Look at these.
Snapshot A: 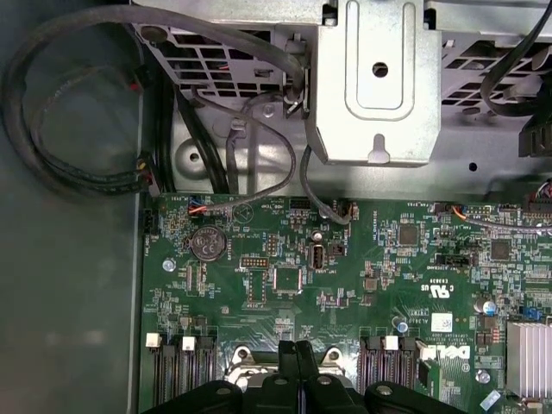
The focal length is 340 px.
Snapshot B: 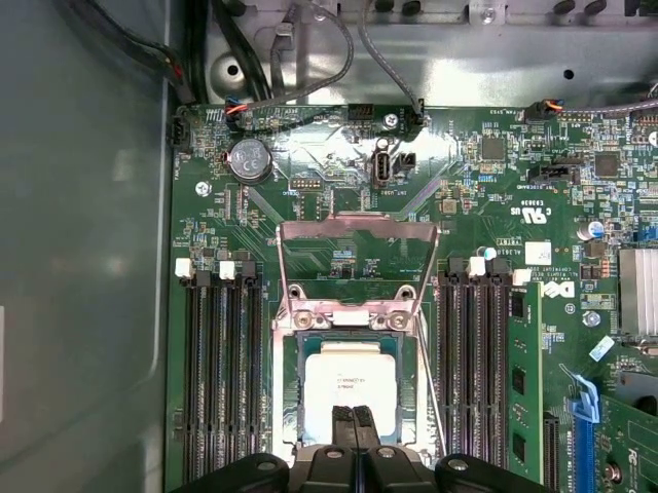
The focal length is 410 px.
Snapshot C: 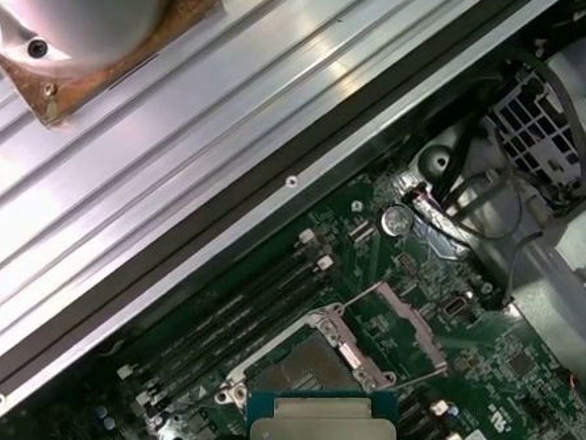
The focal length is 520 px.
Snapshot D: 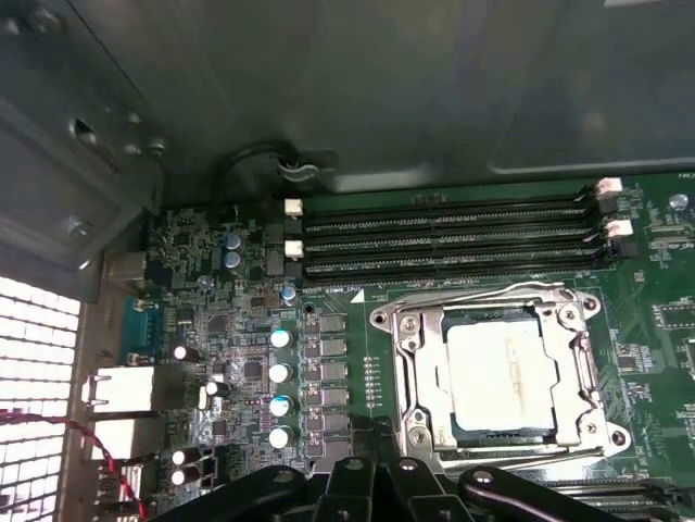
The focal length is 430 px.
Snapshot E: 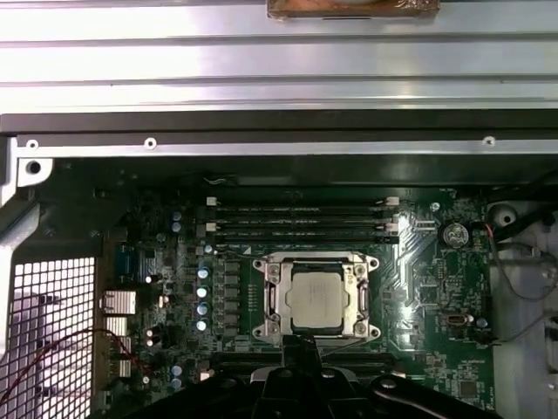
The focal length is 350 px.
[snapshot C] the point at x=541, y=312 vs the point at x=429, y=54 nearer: The point at x=429, y=54
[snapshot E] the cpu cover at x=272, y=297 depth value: 27.8 cm
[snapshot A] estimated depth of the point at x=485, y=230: 21.1 cm
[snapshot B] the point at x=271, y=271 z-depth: 20.3 cm
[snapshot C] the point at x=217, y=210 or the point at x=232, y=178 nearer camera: The point at x=217, y=210
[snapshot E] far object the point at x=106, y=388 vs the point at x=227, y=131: The point at x=106, y=388
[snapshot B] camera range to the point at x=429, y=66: 22.3 cm
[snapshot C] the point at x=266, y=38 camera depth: 37.5 cm
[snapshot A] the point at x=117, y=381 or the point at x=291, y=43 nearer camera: The point at x=291, y=43
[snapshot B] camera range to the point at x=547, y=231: 20.4 cm
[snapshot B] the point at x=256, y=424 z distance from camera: 19.8 cm
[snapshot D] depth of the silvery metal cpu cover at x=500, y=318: 18.7 cm
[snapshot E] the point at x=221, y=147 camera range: 14.0 cm
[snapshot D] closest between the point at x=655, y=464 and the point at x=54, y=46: The point at x=54, y=46
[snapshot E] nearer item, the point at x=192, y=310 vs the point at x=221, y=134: The point at x=221, y=134
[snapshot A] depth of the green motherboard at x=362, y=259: 21.0 cm
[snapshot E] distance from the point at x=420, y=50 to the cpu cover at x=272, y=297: 26.0 cm
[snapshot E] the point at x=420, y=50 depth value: 31.6 cm
